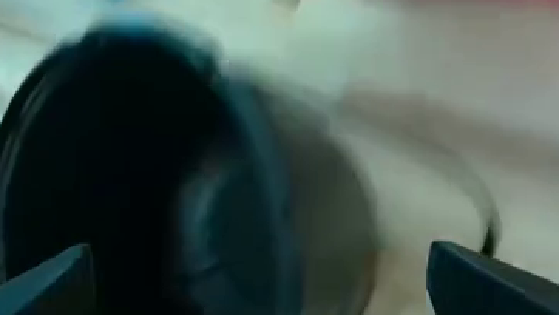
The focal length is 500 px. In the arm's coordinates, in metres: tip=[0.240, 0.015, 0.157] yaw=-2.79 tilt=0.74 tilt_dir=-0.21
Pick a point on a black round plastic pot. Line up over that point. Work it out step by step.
Black round plastic pot: at (152, 164)
Going straight down, the gripper lands at: (459, 230)
Error right in the image ~ -0.151 m
Error up in the image ~ 0.034 m
Image right, in the arm's axes = (cos(yaw), sin(yaw)) = (cos(-2.79), sin(-2.79)) = (-0.939, -0.344)
Image up, in the arm's axes = (-sin(yaw), cos(yaw)) = (0.344, -0.939)
Move = error right * image right + error up * image up = -0.151 * (-0.939, -0.344) + 0.034 * (0.344, -0.939) = (0.153, 0.020) m
Goal = tip + move = (0.240, 0.015) + (0.153, 0.020) = (0.393, 0.035) m
Length of the move = sqrt(0.153**2 + 0.020**2) = 0.154 m
Lined up to begin with (within 0.02 m)? 0.154 >= 0.02, so no
